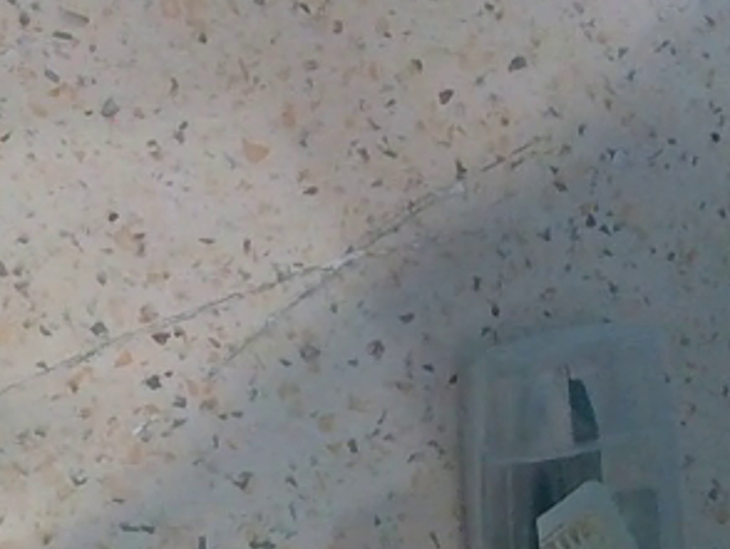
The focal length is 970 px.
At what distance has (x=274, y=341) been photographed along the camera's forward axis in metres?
0.185

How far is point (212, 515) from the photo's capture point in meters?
0.179

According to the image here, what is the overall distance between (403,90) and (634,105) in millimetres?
57

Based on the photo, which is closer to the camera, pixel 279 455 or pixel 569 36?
pixel 279 455

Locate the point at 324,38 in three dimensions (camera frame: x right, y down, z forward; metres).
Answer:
(-0.008, -0.046, 0.190)

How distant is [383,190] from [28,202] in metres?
0.069

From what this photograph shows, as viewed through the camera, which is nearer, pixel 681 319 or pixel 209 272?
pixel 209 272

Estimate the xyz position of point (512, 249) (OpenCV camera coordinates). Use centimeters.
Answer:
(3.1, -0.5, 20.6)

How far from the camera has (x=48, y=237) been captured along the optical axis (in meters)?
0.168

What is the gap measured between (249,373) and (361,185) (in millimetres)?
43

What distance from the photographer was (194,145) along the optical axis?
179 mm

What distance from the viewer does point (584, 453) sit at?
212 mm

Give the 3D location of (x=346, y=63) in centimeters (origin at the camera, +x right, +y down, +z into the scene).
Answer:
(-0.4, -4.1, 19.2)

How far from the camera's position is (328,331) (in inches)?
7.45

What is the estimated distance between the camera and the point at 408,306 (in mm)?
196

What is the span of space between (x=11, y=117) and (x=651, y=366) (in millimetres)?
145

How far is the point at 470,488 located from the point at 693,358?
0.207ft

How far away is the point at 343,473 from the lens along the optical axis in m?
0.190

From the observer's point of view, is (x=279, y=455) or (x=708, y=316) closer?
(x=279, y=455)

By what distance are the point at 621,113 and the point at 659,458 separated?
0.254 ft

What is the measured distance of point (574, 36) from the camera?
0.214 metres
